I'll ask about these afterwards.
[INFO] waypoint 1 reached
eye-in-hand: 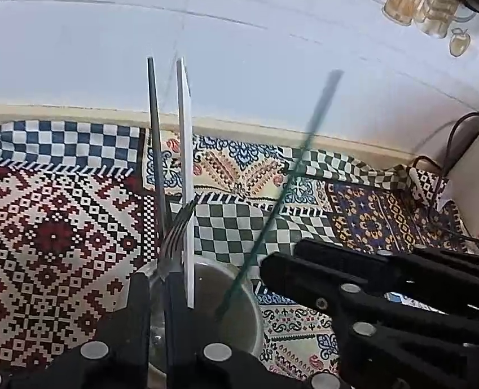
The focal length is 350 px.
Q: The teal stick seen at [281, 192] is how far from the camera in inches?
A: about 16.0 inches
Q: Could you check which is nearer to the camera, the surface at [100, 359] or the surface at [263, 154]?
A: the surface at [100, 359]
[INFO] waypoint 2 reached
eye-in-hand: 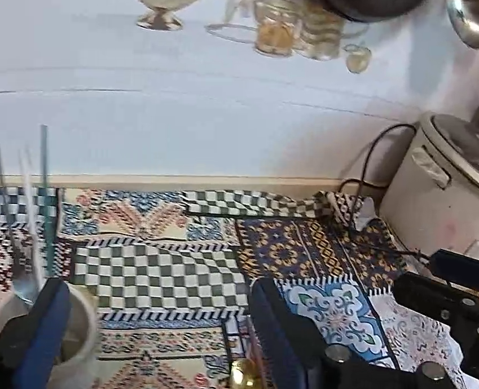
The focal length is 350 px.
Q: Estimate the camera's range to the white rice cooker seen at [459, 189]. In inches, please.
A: about 16.5 inches
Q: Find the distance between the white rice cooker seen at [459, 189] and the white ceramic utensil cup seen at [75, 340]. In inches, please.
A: about 19.5 inches
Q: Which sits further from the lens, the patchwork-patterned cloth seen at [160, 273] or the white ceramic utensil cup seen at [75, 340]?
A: the patchwork-patterned cloth
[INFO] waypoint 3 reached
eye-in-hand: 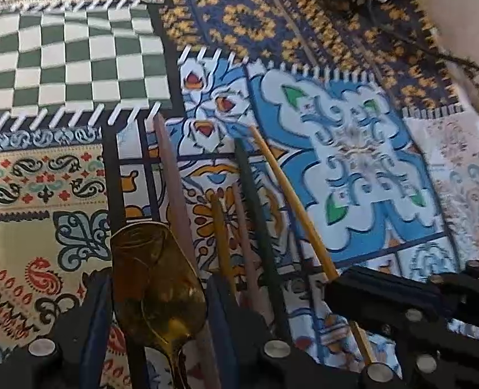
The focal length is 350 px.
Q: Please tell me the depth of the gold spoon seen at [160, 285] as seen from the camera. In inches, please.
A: about 4.6 inches
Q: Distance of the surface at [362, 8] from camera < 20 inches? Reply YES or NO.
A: YES
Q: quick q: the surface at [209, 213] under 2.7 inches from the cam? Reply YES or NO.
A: NO
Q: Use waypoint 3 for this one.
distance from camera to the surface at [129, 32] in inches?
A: about 7.4 inches
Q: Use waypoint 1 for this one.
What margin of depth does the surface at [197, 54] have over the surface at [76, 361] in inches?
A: about 10.6 inches
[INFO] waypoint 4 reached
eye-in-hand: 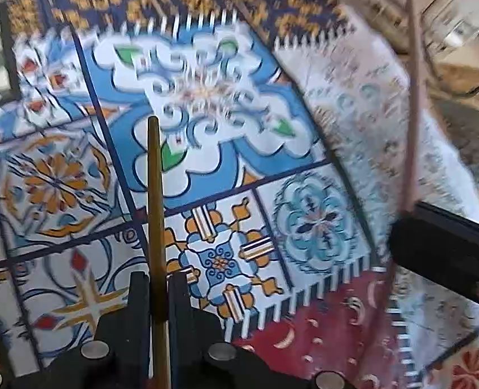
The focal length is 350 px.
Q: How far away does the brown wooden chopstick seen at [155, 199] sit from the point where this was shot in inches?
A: about 5.3 inches
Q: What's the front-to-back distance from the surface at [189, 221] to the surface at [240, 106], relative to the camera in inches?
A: about 1.5 inches
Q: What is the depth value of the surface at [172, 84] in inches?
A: about 8.0 inches
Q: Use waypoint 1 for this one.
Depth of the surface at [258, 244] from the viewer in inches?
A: about 8.6 inches
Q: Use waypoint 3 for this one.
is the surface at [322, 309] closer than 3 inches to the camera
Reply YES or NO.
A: NO
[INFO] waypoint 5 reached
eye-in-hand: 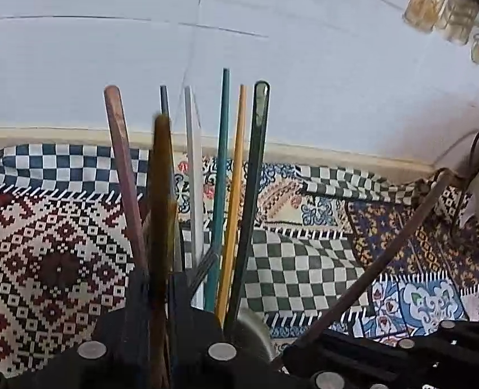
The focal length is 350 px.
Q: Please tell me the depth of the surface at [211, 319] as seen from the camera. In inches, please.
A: about 3.9 inches
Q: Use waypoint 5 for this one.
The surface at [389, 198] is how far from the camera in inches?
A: about 19.1 inches
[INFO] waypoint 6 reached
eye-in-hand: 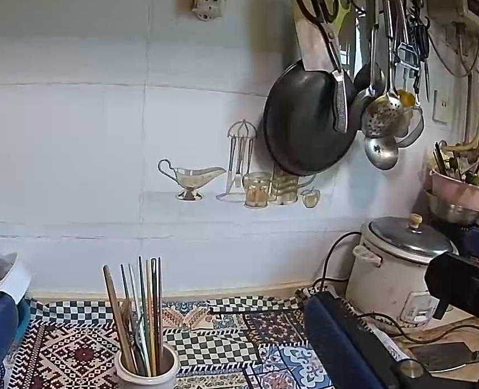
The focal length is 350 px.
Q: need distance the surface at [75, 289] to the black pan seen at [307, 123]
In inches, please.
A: about 22.2 inches
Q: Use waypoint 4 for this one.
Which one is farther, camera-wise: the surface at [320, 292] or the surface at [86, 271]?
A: the surface at [320, 292]
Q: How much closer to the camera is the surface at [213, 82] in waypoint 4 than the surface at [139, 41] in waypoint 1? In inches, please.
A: 3.8 inches
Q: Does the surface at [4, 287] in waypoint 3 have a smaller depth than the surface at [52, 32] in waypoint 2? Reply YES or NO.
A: YES
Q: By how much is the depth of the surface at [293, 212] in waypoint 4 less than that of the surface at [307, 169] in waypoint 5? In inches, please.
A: 9.0 inches
